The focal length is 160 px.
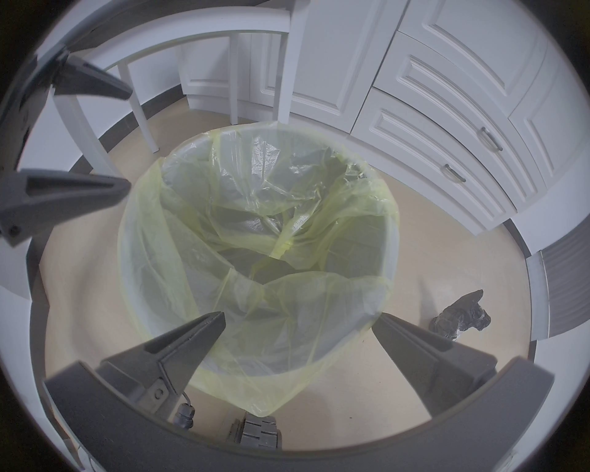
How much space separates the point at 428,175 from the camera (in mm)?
458

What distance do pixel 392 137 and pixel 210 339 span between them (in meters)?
0.635

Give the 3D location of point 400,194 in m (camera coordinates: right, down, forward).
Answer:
(0.396, -0.156, 0.518)

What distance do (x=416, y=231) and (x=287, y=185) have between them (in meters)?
0.499

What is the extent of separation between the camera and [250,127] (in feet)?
0.489

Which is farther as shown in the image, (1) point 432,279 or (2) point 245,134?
(1) point 432,279

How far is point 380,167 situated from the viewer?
0.542 meters

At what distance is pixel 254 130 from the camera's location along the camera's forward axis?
0.151 metres

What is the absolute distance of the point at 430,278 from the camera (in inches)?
15.32

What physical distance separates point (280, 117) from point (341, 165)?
8.06 inches

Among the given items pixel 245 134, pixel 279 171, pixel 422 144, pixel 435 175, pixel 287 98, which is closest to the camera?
pixel 245 134

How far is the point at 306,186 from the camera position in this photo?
0.187 m

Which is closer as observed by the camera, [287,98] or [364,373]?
[287,98]

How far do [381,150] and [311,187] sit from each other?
18.64 inches

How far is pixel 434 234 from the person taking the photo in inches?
18.49

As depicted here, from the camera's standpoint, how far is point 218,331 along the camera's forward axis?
8.0cm

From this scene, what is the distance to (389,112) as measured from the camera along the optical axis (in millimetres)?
360

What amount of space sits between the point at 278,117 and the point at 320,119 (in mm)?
303

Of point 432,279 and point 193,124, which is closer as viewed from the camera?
point 432,279

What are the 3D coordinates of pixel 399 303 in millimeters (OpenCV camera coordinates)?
(266, 170, 345)

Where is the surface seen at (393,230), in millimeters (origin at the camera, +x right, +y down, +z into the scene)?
(80, -5, 117)

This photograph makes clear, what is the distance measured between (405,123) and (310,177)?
1.521 ft

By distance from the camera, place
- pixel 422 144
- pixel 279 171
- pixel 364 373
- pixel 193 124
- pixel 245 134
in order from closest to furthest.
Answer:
pixel 245 134, pixel 279 171, pixel 364 373, pixel 422 144, pixel 193 124
